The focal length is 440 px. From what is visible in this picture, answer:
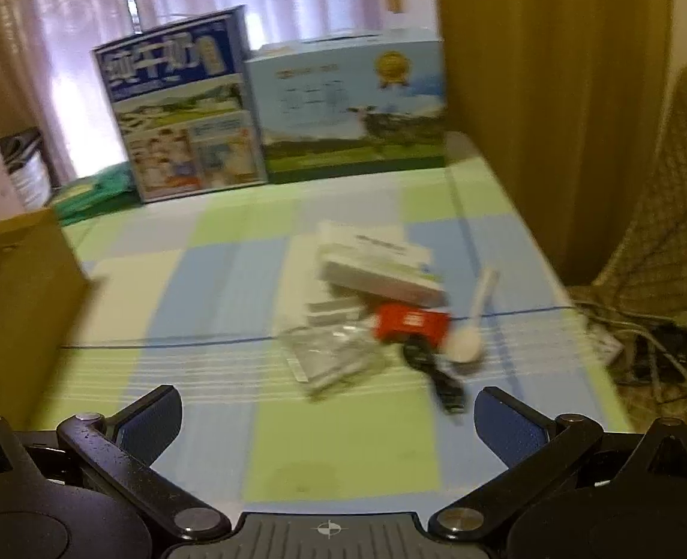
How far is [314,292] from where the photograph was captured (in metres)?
0.449

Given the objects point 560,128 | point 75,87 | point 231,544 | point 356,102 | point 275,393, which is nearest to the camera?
point 231,544

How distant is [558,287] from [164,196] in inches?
23.87

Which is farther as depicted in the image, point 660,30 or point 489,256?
point 660,30

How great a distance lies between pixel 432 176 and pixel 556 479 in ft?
2.059

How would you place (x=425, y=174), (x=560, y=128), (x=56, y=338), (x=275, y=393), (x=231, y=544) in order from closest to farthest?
(x=231, y=544) < (x=275, y=393) < (x=56, y=338) < (x=425, y=174) < (x=560, y=128)

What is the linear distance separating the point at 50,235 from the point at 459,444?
0.500 m

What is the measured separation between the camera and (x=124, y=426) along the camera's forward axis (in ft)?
0.293

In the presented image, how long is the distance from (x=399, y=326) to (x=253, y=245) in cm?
24.8

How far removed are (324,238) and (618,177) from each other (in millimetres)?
780

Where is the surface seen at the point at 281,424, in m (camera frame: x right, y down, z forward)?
(-0.052, 0.123, 0.365)

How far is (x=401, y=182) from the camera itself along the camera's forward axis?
65.3cm

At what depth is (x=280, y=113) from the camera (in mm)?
619

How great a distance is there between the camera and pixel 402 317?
422 millimetres

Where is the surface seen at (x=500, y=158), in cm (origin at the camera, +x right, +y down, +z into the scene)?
(30.7, -23.5, 81.8)

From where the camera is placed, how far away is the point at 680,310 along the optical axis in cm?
67.5

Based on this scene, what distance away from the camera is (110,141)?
5.062 feet

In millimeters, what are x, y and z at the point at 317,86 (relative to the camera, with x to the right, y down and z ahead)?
(-36, -273, 592)

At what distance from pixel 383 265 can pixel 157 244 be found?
1.160 ft

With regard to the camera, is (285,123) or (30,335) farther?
(285,123)

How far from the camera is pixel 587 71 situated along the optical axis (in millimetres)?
701

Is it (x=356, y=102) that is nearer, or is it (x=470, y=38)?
(x=356, y=102)

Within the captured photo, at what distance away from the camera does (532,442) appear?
0.309ft
